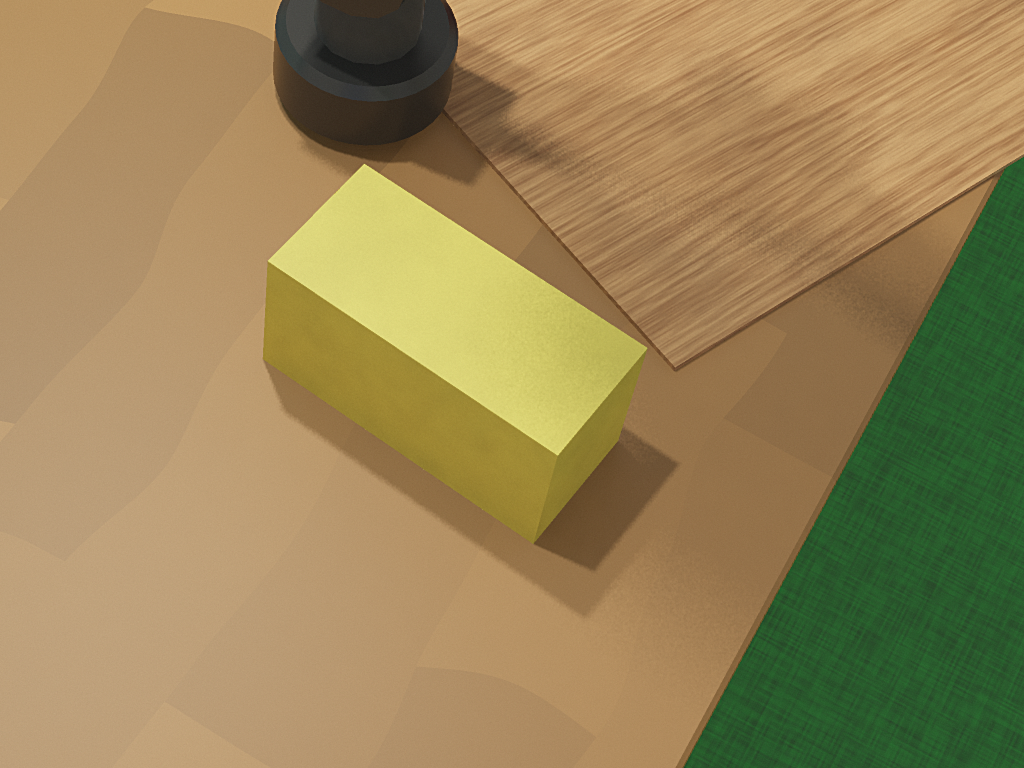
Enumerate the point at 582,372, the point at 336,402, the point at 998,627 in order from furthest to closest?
the point at 998,627
the point at 336,402
the point at 582,372

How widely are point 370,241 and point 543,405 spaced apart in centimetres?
8.7

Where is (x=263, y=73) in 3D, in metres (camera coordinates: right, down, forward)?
(-0.100, -0.125, 0.888)

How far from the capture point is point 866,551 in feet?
5.04

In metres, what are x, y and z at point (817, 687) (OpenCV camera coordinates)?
(0.204, 0.203, 1.476)

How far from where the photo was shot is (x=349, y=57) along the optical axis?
2.776ft

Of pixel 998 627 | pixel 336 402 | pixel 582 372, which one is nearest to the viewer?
pixel 582 372

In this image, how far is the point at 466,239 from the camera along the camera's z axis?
778 millimetres

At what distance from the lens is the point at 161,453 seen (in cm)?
79.0

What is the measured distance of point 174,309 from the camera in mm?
823

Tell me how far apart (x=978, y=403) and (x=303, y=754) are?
3.203ft

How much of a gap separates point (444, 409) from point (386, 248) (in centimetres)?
6.1

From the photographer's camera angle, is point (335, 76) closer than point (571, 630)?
No

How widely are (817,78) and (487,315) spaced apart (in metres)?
0.23

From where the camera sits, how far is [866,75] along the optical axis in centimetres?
92.3

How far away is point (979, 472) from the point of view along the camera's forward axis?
5.194ft

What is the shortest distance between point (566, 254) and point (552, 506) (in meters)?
0.12

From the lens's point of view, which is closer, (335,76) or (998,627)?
(335,76)

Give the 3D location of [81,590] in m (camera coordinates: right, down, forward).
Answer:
(-0.147, 0.071, 0.757)

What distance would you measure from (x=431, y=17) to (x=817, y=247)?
6.94 inches

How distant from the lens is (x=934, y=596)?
1.52m

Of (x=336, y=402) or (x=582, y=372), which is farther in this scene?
(x=336, y=402)

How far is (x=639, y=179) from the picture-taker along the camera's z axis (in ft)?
2.88
